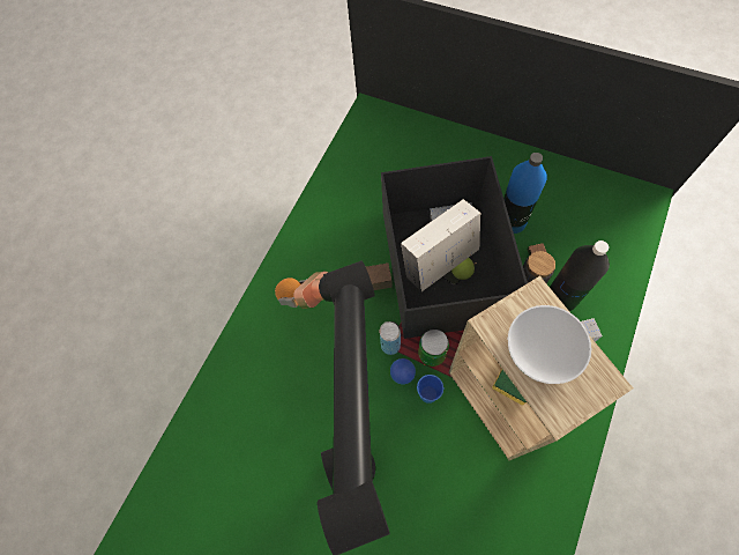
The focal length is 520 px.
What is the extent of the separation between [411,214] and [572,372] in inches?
31.05

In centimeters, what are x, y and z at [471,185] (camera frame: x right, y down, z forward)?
(29.5, -26.5, 151.8)

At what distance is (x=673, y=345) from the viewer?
214.4cm

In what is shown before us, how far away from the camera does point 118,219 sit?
2525mm

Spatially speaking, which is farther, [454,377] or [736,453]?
[736,453]

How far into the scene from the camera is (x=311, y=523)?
4.178 feet

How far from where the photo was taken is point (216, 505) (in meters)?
1.299

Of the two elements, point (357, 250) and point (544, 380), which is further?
point (357, 250)

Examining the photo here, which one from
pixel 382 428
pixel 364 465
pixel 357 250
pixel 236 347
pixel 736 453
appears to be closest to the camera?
pixel 364 465

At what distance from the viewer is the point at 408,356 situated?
1.426m

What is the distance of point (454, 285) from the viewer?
58.80 inches

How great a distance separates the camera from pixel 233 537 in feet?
4.165

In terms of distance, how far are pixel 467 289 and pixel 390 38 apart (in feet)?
2.511

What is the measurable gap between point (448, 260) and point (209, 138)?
1.797m

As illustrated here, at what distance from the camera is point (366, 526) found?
0.834 meters

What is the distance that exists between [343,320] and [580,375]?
0.474 metres

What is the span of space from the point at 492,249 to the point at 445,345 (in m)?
0.363

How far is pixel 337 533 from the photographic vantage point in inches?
32.63

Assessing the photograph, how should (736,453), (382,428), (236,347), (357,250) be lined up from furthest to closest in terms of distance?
(736,453) → (357,250) → (236,347) → (382,428)

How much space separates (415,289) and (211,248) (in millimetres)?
1286

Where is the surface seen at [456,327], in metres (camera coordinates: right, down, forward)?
(0.235, 0.136, 1.420)

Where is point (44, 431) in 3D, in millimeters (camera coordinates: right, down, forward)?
(-1339, 635, 2131)
